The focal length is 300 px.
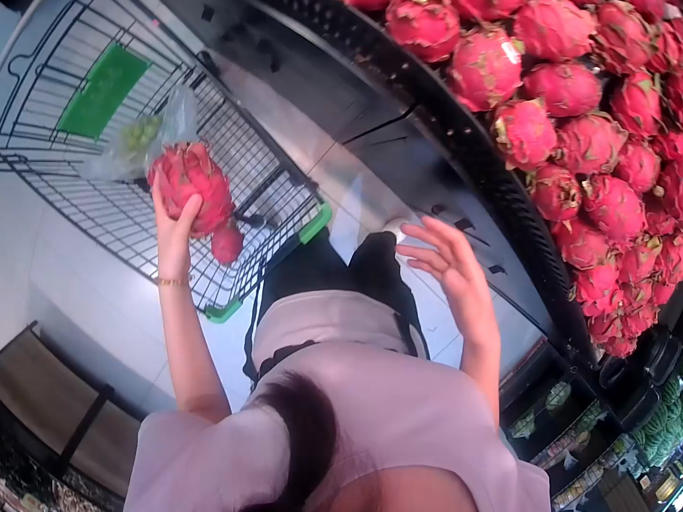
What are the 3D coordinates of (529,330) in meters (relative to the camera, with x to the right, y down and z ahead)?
(1.064, 0.389, 1.379)

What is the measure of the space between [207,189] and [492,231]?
57.0 cm

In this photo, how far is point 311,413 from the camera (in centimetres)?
17.1

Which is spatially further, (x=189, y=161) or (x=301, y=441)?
(x=189, y=161)

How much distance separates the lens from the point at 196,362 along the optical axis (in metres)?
0.33

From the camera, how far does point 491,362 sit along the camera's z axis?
11.22 inches

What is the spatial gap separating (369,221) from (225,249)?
2.280 ft

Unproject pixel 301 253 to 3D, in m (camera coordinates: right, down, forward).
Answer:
(-0.097, -0.007, 0.716)

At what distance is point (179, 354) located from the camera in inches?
12.94

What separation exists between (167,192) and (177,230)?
54 mm

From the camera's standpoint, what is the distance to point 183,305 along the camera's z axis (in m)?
0.34

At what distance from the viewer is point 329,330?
1.276 feet

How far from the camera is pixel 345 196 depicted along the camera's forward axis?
1.21m

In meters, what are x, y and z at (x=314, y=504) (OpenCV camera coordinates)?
(-0.012, 0.145, 0.129)

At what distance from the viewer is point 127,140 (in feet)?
2.01

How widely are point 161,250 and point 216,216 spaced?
0.284 feet

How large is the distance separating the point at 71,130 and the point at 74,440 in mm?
1547

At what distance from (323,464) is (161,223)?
0.34 metres

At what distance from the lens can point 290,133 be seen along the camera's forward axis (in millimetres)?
1073
